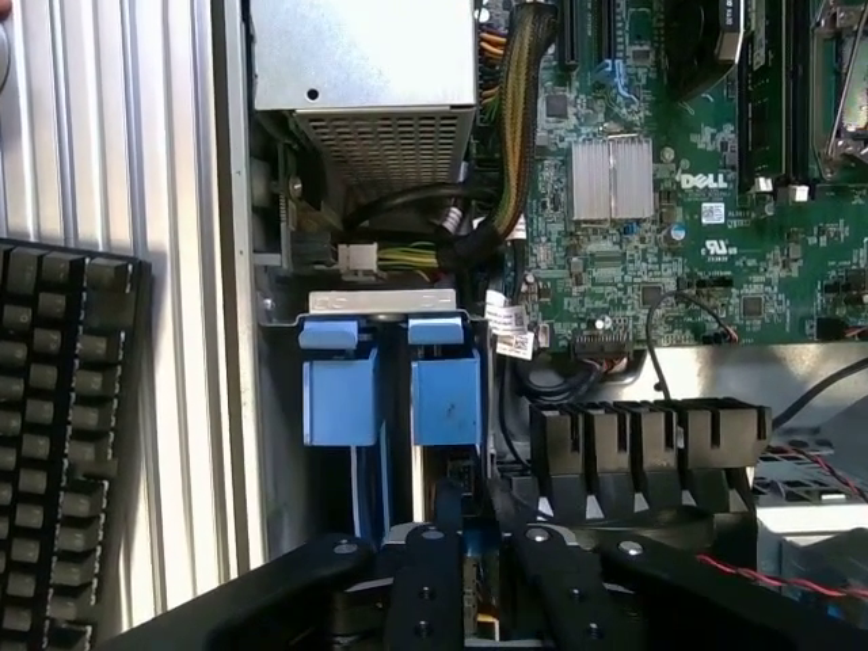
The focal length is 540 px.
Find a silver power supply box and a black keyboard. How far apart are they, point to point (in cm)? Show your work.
Silver power supply box: at (375, 75), depth ≈ 15.0 cm
Black keyboard: at (73, 305), depth ≈ 28.4 cm
Difference across the image ≈ 18.6 cm
Depth difference = 28.4 - 15.0 = 13.4 cm
Total distance = √(difference across the image² + depth difference²) = √(18.6² + 13.4²) = 22.9 cm
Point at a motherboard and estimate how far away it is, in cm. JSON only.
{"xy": [676, 183], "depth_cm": 29.7}
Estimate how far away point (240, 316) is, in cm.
14.9
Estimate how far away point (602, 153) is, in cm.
28.9
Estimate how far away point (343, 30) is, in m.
0.149
